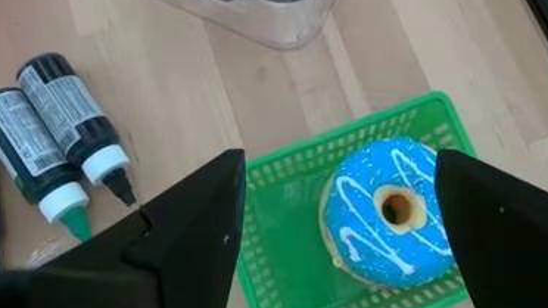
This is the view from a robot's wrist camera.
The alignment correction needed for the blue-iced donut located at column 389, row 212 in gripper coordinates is 4.0 centimetres right and 11.0 centimetres down.
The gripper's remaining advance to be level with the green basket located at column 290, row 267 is 15.4 centimetres.
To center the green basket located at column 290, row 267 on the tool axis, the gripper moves 1.8 centimetres left and 16.3 centimetres down.
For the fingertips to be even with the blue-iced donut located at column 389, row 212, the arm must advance 13.8 centimetres.
